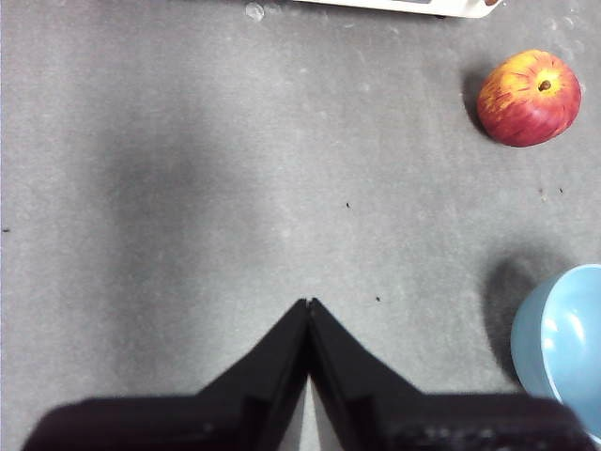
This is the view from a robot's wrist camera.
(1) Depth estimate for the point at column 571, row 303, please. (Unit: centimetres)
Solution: The point at column 571, row 303 sits about 34.0 cm away.
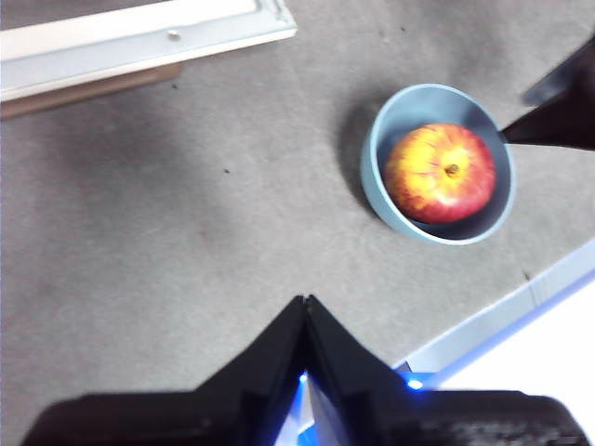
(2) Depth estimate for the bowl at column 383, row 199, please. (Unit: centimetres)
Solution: The bowl at column 383, row 199 sits about 28.1 cm away.
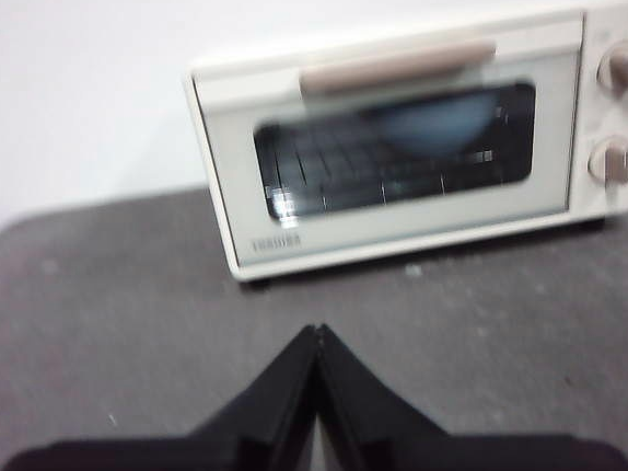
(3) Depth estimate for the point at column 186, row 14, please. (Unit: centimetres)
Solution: The point at column 186, row 14 sits about 64.5 cm away.
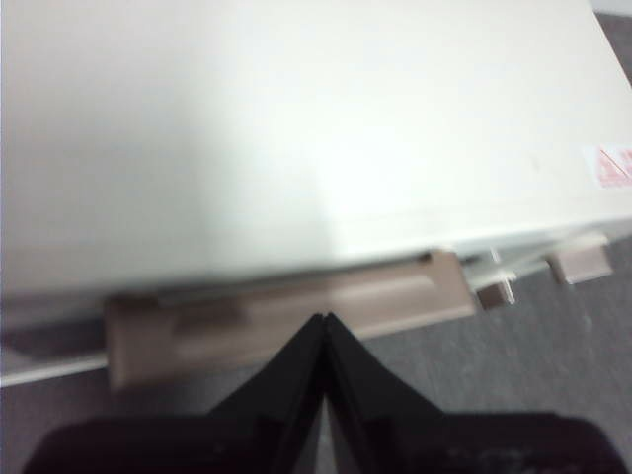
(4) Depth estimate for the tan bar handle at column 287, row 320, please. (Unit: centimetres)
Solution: The tan bar handle at column 287, row 320 sits about 15.8 cm away.
